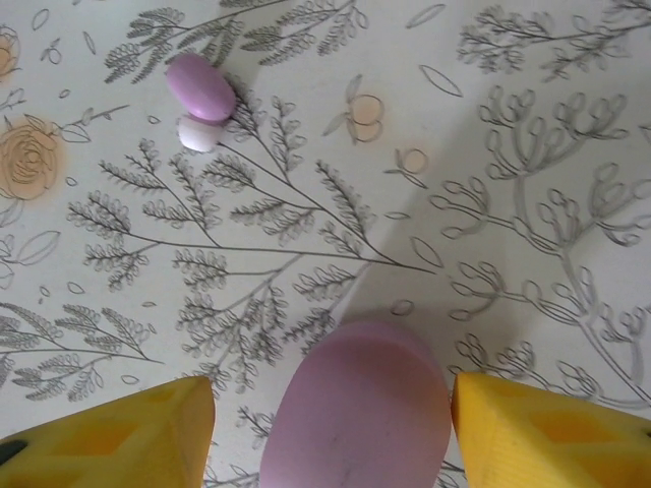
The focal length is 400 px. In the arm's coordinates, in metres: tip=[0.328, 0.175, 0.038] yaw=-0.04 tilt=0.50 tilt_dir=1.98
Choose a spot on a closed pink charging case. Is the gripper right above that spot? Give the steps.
Closed pink charging case: pixel (356, 412)
Going straight down, the gripper lands at: (333, 394)
Gap right in the image ~ 0.006 m
Gap up in the image ~ -0.002 m
Image right, in the arm's axes = (cos(yaw), sin(yaw)) = (cos(-0.04), sin(-0.04)) = (0.999, -0.040)
Image up, in the arm's axes = (-sin(yaw), cos(yaw)) = (0.040, 0.999)
Move = gap right * image right + gap up * image up = 0.006 * (0.999, -0.040) + (-0.002) * (0.040, 0.999) = (0.006, -0.002) m
New position = tip + move = (0.328, 0.175) + (0.006, -0.002) = (0.334, 0.173) m
Distance to move = sqrt(0.006**2 + (-0.002)**2) = 0.006 m
Lined up (within 0.02 m)? 0.006 < 0.02, so yes
